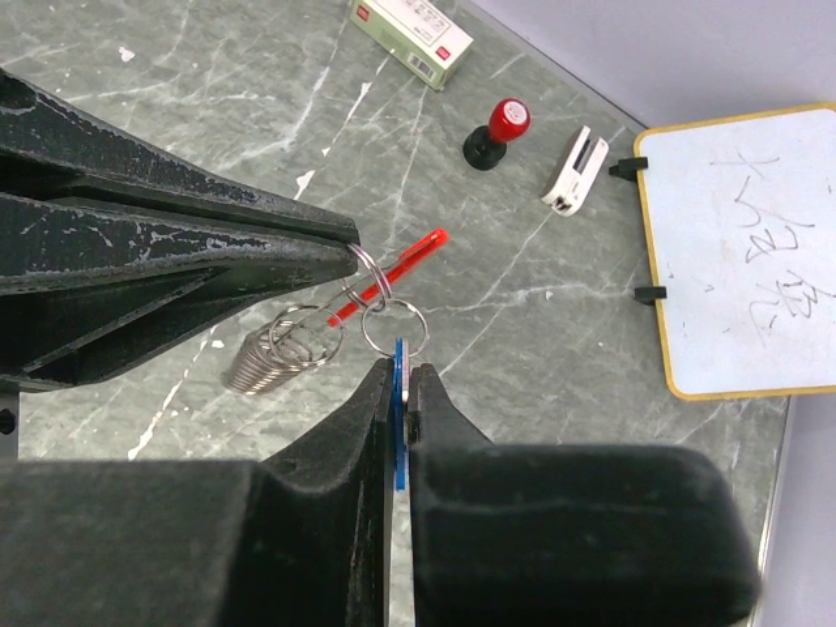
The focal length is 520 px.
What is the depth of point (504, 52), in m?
0.57
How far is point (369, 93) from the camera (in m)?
0.50
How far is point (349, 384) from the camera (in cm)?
43.4
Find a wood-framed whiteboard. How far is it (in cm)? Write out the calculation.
Location: (738, 190)
Opposite edges: (734, 116), (750, 396)
Apparent size = √((750 - 734)² + (396 - 116)²) = 280 px
True size ≈ 30.0 cm
Distance from the camera = focal length · true size / apparent size = 520 · 30.0 / 280 = 55.7 cm
